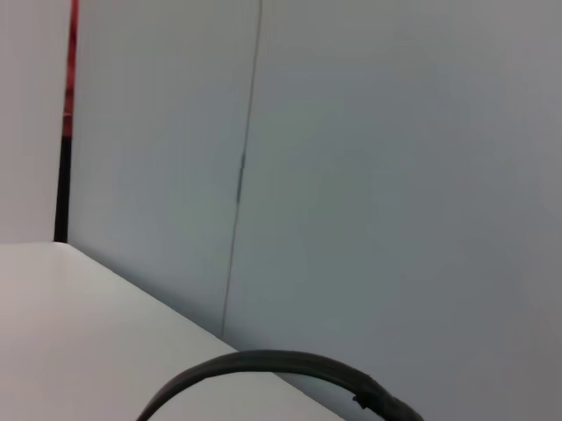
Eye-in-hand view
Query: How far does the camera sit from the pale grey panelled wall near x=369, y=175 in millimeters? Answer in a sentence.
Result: The pale grey panelled wall near x=369, y=175 has a depth from the camera of 461 millimetres.
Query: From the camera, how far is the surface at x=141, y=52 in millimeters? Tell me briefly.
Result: The scene depth at the surface at x=141, y=52 is 687 millimetres.
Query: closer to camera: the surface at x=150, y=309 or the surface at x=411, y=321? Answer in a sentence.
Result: Between the surface at x=411, y=321 and the surface at x=150, y=309, the nearer to the camera turns out to be the surface at x=411, y=321.
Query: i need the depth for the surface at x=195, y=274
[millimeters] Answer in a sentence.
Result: The surface at x=195, y=274 appears at a camera distance of 643 millimetres.
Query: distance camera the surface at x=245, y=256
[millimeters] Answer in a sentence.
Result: From the lens, the surface at x=245, y=256 is about 581 millimetres away.
